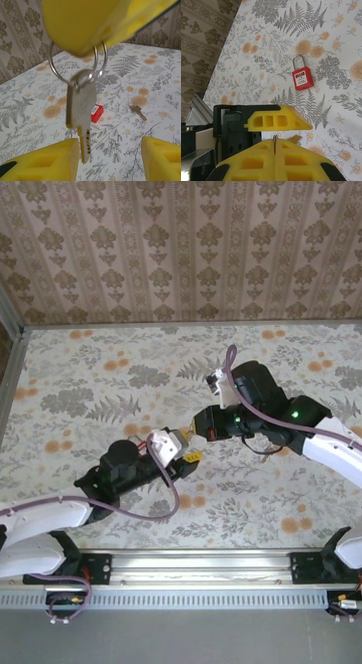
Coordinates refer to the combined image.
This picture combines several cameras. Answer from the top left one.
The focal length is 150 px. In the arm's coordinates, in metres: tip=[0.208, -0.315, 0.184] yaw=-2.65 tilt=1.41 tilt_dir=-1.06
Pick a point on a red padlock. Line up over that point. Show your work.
Red padlock: pixel (96, 112)
Going straight down, the gripper lands at: (109, 144)
Offset right in the picture ≈ -0.040 m
Offset up in the picture ≈ 0.179 m
Picture right, in the arm's axes = (cos(yaw), sin(yaw)) = (cos(-2.65), sin(-2.65)) = (-0.882, -0.472)
Picture up, in the arm's axes = (-sin(yaw), cos(yaw)) = (0.472, -0.882)
Move = offset right · picture right + offset up · picture up = -0.040 · (-0.882, -0.472) + 0.179 · (0.472, -0.882) = (0.120, -0.139) m
Target = tip + move = (0.208, -0.315) + (0.120, -0.139) = (0.328, -0.454) m
Distance to move = √(0.120² + (-0.139)²) = 0.184 m
Lined up already (within 0.02 m)? 0.184 ≥ 0.02, so no
